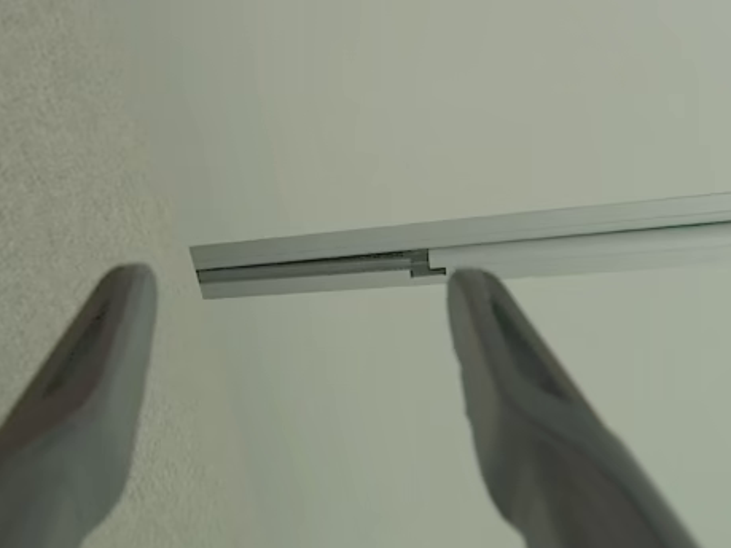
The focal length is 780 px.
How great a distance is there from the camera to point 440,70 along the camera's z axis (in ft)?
2.226

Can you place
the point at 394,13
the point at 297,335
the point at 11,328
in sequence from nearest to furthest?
the point at 11,328 < the point at 394,13 < the point at 297,335

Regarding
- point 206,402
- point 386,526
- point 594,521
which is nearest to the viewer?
point 594,521

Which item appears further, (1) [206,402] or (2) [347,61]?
(2) [347,61]

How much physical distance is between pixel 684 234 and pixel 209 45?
0.468 metres

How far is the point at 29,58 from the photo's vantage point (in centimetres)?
26.6

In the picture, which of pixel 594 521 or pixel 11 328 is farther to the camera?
pixel 11 328

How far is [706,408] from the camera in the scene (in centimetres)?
81.4

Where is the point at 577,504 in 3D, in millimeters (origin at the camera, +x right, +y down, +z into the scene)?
(19, 21, 73)

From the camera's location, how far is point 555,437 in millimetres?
79

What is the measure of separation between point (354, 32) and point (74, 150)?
419mm

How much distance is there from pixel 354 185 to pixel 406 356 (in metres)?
0.193

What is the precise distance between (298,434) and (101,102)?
60.2 cm

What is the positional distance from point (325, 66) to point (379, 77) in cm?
4.9

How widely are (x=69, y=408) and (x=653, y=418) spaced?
2.695 feet

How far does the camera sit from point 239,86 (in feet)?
2.285

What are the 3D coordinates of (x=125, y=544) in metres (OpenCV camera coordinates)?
(-0.095, 0.106, 0.307)

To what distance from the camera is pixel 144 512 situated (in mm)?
329

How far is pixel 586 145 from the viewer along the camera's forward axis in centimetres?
70.1

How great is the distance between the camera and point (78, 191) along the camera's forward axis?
0.295 metres

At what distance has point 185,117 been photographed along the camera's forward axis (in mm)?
714

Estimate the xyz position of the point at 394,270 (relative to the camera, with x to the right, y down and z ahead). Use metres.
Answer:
(0.028, -0.004, 0.776)

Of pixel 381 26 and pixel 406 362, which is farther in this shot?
pixel 406 362
